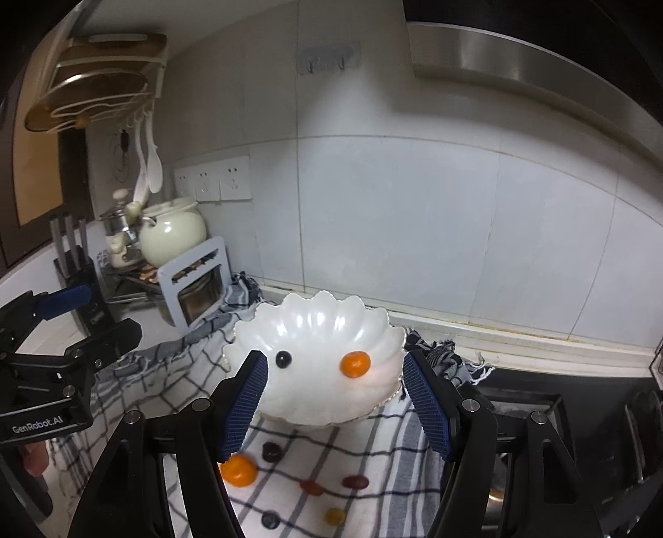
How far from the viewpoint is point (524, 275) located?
1.174ft

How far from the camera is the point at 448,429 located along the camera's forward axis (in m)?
0.067

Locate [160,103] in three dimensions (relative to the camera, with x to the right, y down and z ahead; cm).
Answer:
(-46.4, -48.0, 42.5)

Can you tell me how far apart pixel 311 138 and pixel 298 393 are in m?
0.416

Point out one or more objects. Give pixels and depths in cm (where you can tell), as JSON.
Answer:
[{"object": "dark grape", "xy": [270, 451], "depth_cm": 26.2}, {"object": "dark berry", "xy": [282, 359], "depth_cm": 39.8}, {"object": "checked cloth", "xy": [373, 447], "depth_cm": 28.5}, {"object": "mandarin", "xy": [355, 364], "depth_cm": 37.3}, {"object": "white scalloped bowl", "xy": [319, 327], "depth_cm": 48.0}, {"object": "black stove", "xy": [595, 407]}]

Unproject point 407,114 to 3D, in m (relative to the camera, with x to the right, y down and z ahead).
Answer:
(0.109, -0.257, 0.312)

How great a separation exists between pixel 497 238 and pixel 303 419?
405 mm

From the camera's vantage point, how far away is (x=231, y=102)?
38.5cm

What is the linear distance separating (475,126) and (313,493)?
539 millimetres

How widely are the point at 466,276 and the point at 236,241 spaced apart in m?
0.484

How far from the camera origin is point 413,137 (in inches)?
12.90

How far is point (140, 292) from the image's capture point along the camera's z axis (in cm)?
49.9

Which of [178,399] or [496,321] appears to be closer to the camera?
[178,399]

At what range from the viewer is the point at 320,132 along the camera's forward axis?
372 mm

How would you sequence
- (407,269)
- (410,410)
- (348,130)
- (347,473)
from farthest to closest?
(407,269) > (348,130) > (410,410) > (347,473)

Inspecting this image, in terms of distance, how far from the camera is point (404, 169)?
0.358 metres

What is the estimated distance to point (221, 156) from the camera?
0.452m

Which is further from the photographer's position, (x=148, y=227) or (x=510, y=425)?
(x=148, y=227)
